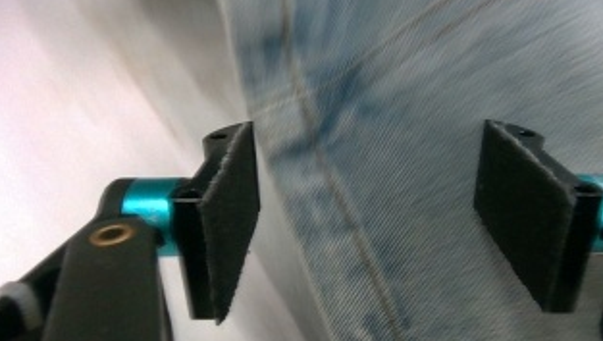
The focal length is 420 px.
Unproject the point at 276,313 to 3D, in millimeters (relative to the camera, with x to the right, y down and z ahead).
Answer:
(-7, 43, 126)

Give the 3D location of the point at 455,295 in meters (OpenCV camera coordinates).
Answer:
(0.040, 0.033, 0.105)

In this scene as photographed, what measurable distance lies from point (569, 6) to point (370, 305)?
0.124 metres

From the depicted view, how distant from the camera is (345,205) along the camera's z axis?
0.398ft

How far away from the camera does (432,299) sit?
4.15 inches

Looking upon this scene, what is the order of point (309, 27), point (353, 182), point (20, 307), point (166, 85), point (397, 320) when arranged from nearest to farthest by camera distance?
point (20, 307), point (397, 320), point (353, 182), point (309, 27), point (166, 85)

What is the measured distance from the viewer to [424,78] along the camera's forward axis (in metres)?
0.139

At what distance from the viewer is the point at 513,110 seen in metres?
0.130

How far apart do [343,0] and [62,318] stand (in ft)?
0.427

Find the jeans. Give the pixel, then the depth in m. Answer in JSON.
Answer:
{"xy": [426, 91], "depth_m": 0.137}

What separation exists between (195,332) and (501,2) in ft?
0.490

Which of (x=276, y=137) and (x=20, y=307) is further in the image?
(x=276, y=137)

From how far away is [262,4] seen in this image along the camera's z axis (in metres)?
0.144

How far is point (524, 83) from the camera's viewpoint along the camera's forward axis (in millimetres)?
133

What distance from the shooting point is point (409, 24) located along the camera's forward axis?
0.485 ft

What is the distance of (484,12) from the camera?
0.144 m

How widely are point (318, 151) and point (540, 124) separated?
7.1 cm
